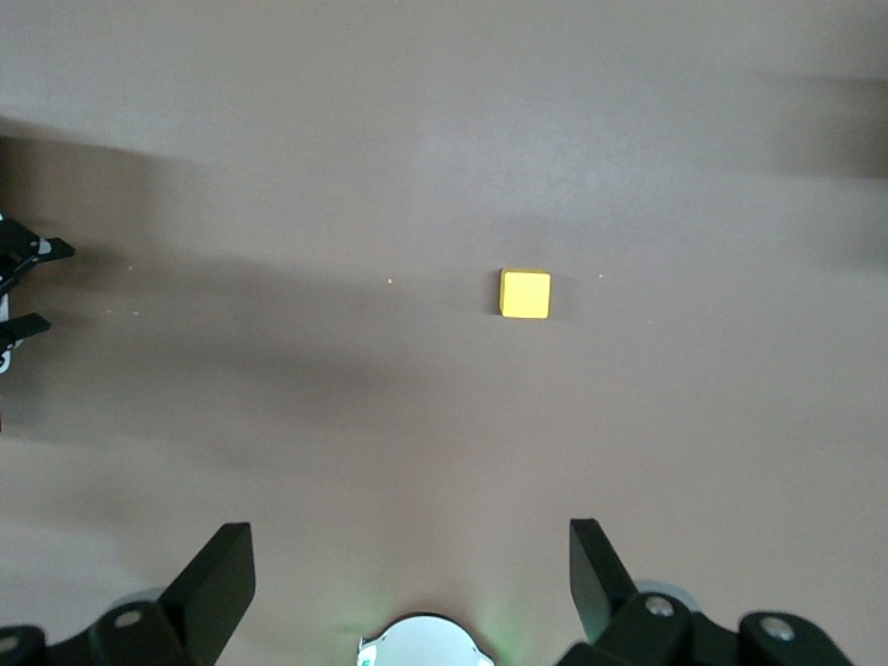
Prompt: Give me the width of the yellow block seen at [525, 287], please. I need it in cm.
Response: 5.0

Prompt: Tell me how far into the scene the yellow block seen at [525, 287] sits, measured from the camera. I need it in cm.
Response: 57.4

